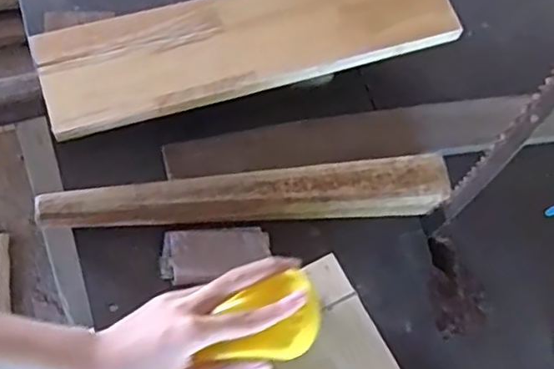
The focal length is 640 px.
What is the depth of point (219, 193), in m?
0.548
